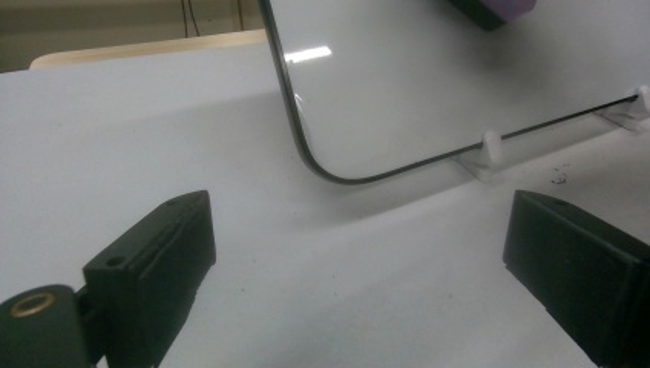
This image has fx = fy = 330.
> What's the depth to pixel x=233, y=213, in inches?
Maybe 7.9 inches.
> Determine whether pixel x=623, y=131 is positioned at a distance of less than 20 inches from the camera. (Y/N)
Y
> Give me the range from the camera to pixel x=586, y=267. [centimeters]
7.0 centimeters.
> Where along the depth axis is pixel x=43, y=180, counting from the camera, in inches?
Pixel x=43, y=180 sits about 8.4 inches away.
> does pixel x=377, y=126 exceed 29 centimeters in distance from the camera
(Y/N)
N
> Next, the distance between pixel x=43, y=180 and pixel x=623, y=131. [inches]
Around 17.5 inches, point to point.
